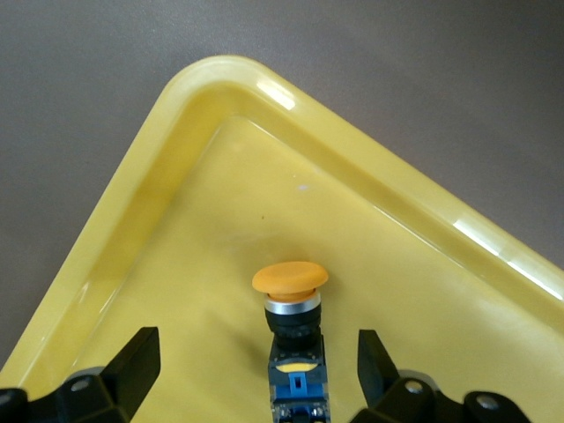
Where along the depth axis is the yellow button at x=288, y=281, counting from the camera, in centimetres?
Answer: 16.9
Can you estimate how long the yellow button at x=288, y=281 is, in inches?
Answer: 1.5
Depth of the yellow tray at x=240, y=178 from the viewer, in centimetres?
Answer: 19.3
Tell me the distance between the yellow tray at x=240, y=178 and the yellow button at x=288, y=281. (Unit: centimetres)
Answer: 6.4
